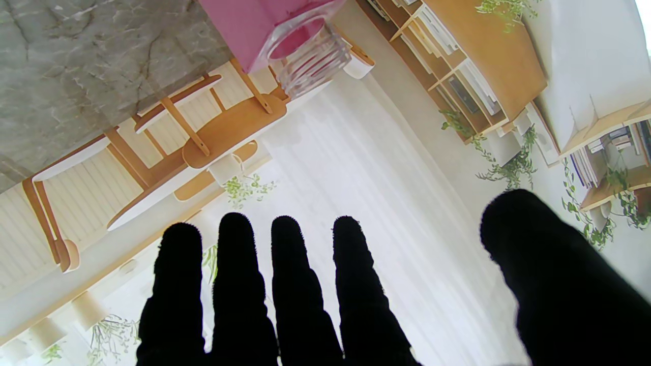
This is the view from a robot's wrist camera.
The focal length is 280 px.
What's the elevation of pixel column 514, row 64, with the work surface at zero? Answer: 27.1 cm.
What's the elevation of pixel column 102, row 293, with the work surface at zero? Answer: 19.5 cm.
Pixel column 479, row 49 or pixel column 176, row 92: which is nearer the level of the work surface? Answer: Pixel column 176, row 92.
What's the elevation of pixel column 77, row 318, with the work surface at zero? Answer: 20.5 cm.
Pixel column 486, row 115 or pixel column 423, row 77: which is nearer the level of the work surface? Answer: Pixel column 423, row 77.
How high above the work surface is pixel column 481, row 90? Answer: 27.0 cm.
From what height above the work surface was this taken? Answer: 15.1 cm.
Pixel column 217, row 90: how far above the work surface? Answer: 3.0 cm.
